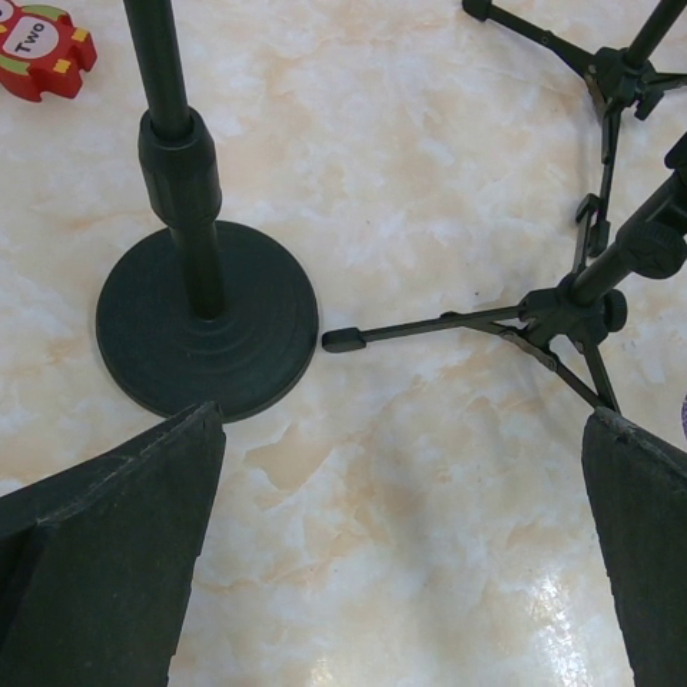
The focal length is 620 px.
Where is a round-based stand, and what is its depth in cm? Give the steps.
Position in the image: (182, 361)
Endpoints: (97, 310), (317, 329)
Span in the image = √((317 - 97)² + (329 - 310)²) = 221 px
True span ≈ 10.8 cm
Depth = focal length × true span / span in the image = 620 × 10.8 / 221 = 30.3 cm
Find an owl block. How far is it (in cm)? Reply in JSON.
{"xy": [13, 43], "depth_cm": 34.1}
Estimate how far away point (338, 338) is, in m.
0.324
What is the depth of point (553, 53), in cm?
44.5
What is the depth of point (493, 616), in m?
0.299
